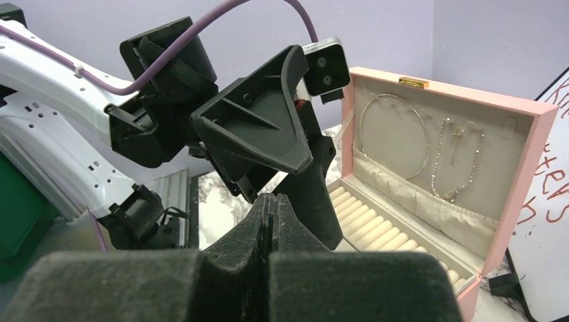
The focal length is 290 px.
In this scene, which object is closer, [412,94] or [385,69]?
[412,94]

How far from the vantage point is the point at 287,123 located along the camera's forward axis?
17.0 cm

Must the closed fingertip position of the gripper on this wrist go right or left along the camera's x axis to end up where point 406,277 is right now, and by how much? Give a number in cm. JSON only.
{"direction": "right", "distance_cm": 1.8}

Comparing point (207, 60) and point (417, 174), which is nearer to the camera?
point (207, 60)

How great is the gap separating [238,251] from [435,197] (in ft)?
0.997

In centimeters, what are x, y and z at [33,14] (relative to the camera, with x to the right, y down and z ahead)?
(-47.3, -27.8, 53.9)

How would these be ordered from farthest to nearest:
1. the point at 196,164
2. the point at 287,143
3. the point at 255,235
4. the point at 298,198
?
the point at 196,164 > the point at 298,198 > the point at 287,143 > the point at 255,235

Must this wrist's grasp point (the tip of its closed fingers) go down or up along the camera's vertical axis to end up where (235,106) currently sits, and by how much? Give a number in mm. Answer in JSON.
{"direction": "up", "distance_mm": 55}

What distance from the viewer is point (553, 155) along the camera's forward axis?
351 mm

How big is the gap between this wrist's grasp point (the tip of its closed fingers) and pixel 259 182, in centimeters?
10.0

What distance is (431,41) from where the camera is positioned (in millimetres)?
789

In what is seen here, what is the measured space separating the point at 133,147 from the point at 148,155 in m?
0.017

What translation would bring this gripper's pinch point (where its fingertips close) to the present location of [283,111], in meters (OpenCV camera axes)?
(0.004, -0.050, 0.031)

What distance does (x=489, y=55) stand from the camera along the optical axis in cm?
63.8

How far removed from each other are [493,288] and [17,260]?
84.9cm

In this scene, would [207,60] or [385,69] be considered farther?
[385,69]

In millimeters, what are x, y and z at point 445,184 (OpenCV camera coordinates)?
(172, 24, 313)

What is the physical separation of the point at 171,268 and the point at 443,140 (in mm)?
325

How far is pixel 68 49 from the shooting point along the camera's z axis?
0.579m

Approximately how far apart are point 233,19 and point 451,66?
1.857 ft

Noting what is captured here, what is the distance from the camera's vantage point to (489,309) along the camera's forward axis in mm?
331

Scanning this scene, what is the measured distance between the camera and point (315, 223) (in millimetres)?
191

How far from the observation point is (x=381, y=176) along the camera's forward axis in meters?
0.387

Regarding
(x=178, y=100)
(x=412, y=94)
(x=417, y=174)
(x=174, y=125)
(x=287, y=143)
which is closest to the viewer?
(x=287, y=143)

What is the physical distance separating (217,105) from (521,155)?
0.765 ft

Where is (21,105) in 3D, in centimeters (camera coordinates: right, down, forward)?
(-34.1, -7.4, 37.1)

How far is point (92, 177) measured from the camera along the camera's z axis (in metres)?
0.423
